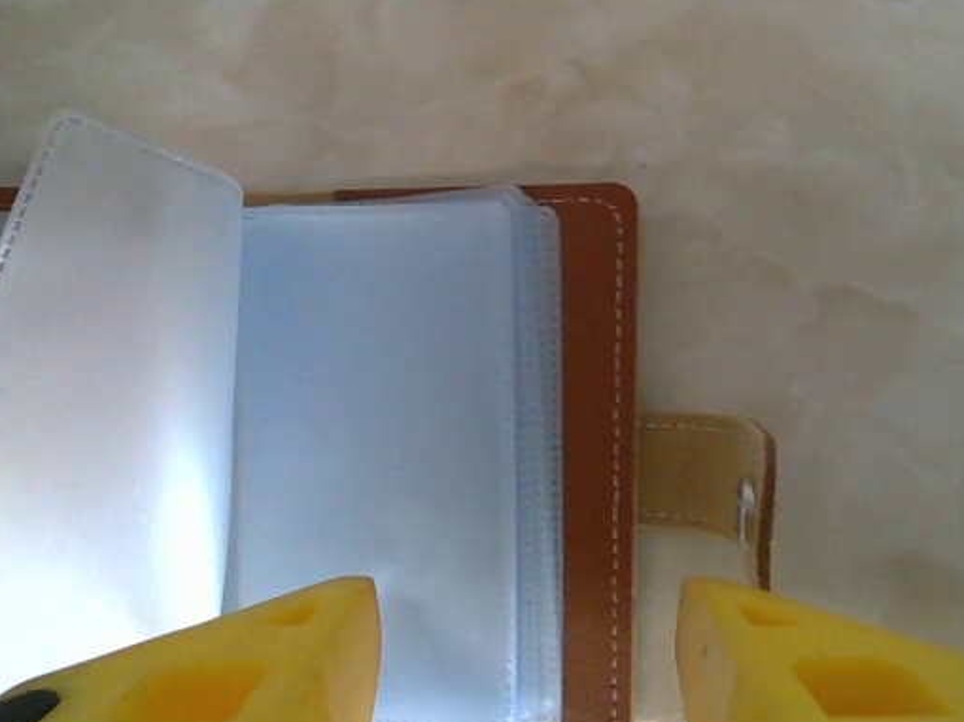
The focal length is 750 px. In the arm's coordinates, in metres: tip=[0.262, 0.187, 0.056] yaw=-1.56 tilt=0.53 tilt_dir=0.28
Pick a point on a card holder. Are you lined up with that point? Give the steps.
Card holder: at (594, 441)
Going straight down, the gripper lands at: (560, 550)
Error right in the image ≈ 0.005 m
Error up in the image ≈ 0.019 m
Image right, in the arm's axes = (cos(yaw), sin(yaw)) = (cos(-1.56), sin(-1.56)) = (0.011, -1.000)
Image up, in the arm's axes = (-sin(yaw), cos(yaw)) = (1.000, 0.011)
Move = error right * image right + error up * image up = 0.005 * (0.011, -1.000) + 0.019 * (1.000, 0.011) = (0.019, -0.005) m
New position = tip + move = (0.262, 0.187) + (0.019, -0.005) = (0.281, 0.182) m
Distance to move = sqrt(0.019^2 + (-0.005)^2) = 0.01965 m
Lined up (within 0.02 m)? 0.01965 < 0.02, so yes
